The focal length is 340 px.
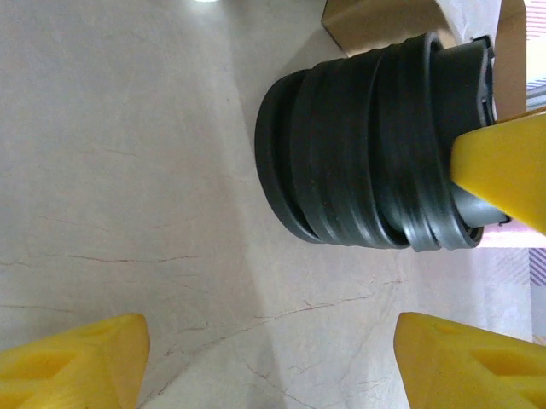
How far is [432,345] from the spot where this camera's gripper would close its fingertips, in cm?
4.1

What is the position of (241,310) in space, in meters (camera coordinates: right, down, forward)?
(-0.011, 0.043, 0.136)

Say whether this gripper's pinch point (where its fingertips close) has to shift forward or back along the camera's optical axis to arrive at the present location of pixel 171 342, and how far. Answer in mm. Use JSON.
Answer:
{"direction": "forward", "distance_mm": 21}

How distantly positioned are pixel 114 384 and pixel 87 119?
0.074 metres

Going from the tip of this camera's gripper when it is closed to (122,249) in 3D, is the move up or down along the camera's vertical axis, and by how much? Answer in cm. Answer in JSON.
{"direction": "up", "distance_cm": 2.1}

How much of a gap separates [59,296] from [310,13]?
0.182m

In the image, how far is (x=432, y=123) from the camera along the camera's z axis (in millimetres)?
106

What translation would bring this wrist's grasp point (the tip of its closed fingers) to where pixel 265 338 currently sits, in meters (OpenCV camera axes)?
(-0.002, 0.022, 0.051)

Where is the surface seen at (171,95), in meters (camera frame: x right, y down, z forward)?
(-0.035, -0.040, 0.121)

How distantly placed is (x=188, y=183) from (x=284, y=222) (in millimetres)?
51

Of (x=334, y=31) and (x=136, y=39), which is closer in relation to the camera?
(x=136, y=39)

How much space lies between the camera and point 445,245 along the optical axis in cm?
12.5

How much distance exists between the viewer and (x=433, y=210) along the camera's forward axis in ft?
0.372

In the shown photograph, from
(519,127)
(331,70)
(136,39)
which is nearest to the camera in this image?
(519,127)

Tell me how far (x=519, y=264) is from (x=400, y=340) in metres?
0.567

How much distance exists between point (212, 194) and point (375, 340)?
146 mm

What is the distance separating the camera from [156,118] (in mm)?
117

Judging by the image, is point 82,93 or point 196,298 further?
point 196,298

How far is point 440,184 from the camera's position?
10.9cm

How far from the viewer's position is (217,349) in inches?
4.99

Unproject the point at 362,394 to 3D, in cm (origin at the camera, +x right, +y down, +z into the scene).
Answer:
(5.4, 10.9, 19.1)

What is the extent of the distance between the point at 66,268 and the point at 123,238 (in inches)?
0.71

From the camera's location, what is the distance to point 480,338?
0.073m

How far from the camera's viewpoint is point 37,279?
8.9 cm

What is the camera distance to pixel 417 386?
8.1 centimetres

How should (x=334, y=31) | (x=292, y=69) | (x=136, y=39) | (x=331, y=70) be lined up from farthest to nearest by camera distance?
(x=334, y=31) → (x=292, y=69) → (x=331, y=70) → (x=136, y=39)

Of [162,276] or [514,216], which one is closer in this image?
[514,216]
